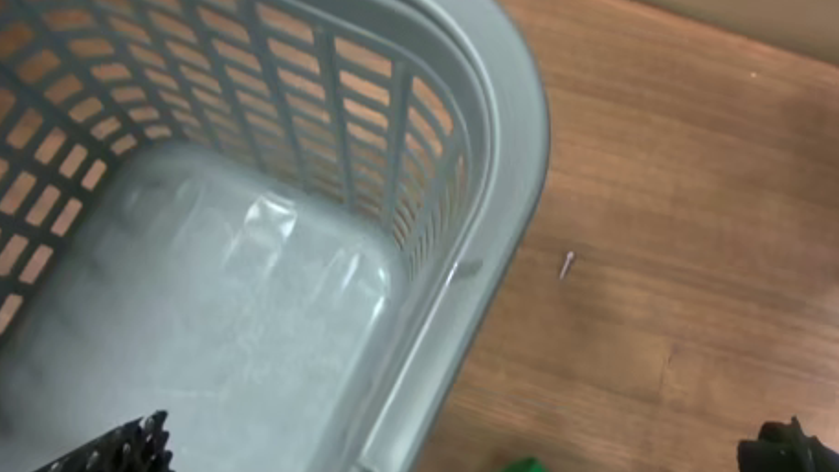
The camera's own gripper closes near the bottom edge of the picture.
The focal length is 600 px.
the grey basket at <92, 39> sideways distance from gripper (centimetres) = left by 20.1
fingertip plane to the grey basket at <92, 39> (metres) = 0.273
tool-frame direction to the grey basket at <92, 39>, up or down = up
